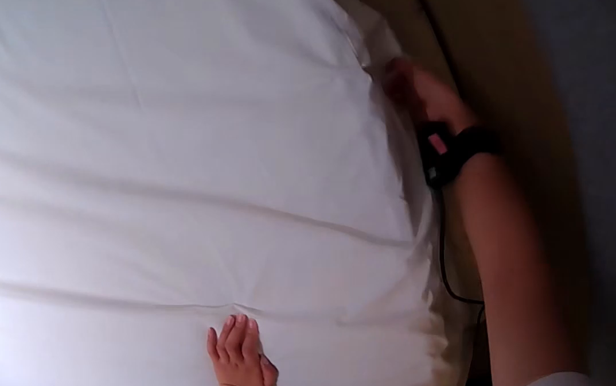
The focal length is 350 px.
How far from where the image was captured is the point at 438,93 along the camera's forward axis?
1.293ft

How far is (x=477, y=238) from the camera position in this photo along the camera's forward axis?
32.4 centimetres

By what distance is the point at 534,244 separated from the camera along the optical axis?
0.29 meters

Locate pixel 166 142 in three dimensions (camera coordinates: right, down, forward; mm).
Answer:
(-166, -62, 390)

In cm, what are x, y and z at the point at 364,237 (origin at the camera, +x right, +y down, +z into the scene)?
(6.2, 4.8, 38.0)

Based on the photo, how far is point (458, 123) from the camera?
379 millimetres

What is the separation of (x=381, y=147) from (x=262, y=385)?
0.37 m

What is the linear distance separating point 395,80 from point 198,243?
32.9 cm

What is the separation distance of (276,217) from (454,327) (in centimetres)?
32.4

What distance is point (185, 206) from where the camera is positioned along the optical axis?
407mm

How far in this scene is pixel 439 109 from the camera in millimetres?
403

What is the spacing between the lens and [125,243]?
1.451ft

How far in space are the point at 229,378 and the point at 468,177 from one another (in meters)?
0.43

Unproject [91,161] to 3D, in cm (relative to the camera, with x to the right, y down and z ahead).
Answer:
(-29.2, -4.8, 41.2)

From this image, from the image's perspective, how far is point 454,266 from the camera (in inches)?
16.24

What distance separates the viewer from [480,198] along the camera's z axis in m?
0.33
